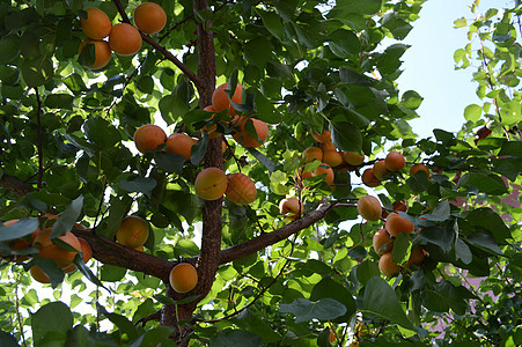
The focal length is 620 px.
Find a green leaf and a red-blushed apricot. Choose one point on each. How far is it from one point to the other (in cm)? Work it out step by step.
Green leaf: pixel (314, 309), depth ≈ 68.9 cm
Red-blushed apricot: pixel (54, 249), depth ≈ 71.5 cm
Offset in the image plane ≈ 30.3 cm
Depth offset = 71.5 - 68.9 = 2.6 cm
Distance = sqrt(offset in the image plane^2 + depth offset^2) = sqrt(30.3^2 + 2.6^2) = 30.4 cm
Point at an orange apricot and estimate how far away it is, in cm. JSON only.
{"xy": [124, 39], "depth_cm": 93.5}
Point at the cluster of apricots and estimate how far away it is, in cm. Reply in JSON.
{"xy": [389, 234], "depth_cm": 102.1}
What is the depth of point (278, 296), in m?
1.12
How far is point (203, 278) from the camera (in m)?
0.96
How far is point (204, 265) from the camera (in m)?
0.96
